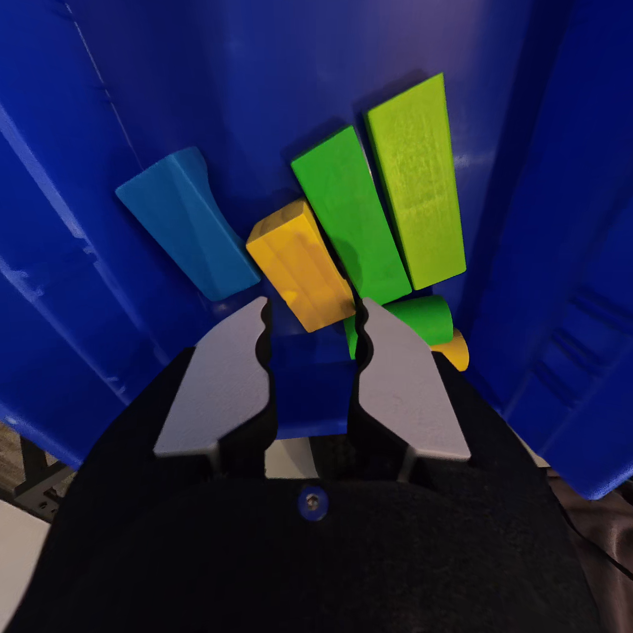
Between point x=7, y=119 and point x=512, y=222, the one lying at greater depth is point x=512, y=222.
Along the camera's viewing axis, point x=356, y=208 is 125 mm out.
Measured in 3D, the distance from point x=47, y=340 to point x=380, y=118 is 142 mm.
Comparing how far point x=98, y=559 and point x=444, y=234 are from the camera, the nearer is point x=98, y=559.
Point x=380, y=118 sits 106 mm from the camera.
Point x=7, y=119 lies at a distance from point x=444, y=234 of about 165 mm.
